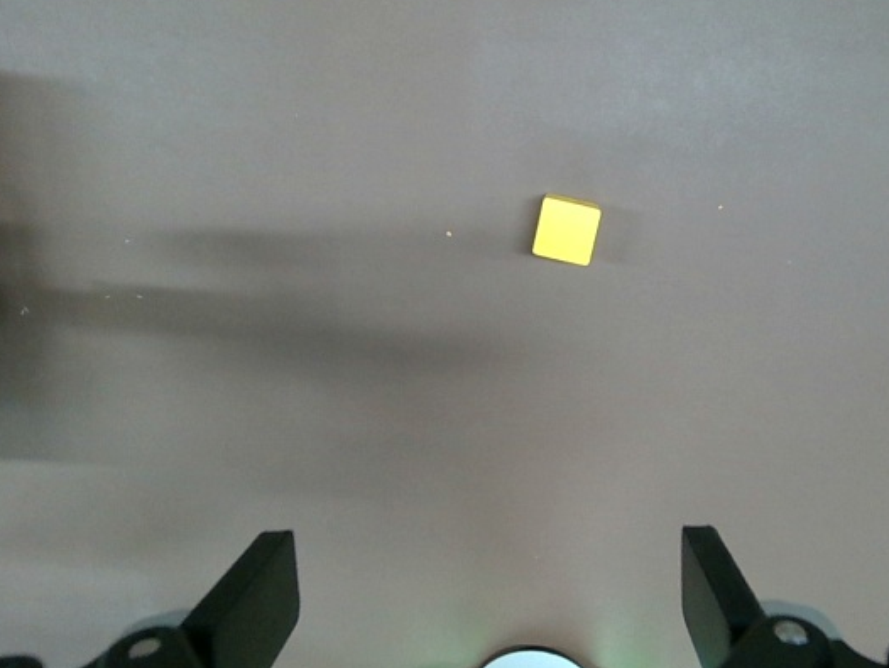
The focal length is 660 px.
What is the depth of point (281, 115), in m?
0.586
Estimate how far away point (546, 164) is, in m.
0.583
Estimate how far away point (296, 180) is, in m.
0.600
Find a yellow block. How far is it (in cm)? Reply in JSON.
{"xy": [568, 224], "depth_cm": 54.8}
